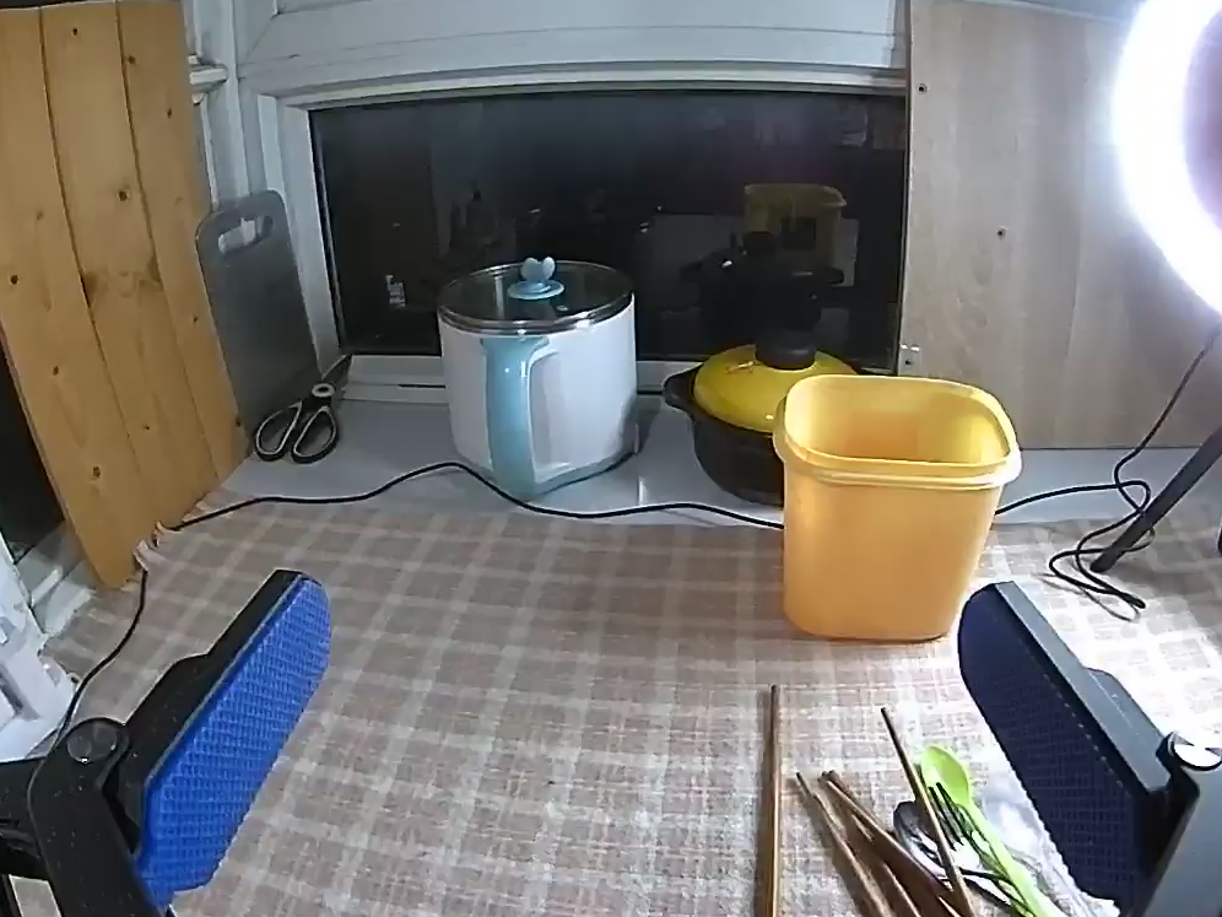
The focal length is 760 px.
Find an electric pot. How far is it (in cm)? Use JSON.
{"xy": [536, 338], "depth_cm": 56.4}
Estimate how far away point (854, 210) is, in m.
0.719
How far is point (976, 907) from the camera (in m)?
0.260
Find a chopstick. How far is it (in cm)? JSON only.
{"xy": [774, 770], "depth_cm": 36.0}
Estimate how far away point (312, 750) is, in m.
0.363
